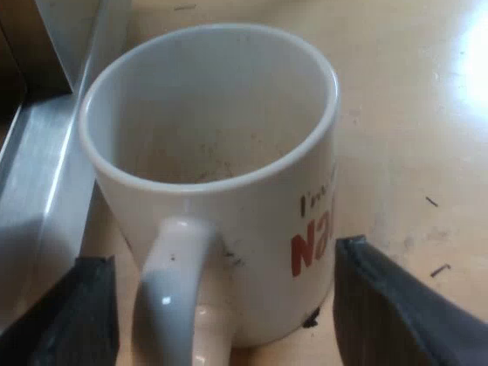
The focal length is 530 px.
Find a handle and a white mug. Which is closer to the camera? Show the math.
Handle: at (184, 244), depth ≈ 14.3 cm
White mug: at (207, 126), depth ≈ 21.9 cm
Depths: 14.3 < 21.9
Closer to the camera: handle
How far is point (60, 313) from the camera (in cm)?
9.1
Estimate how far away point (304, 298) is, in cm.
19.7
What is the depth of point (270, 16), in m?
0.37
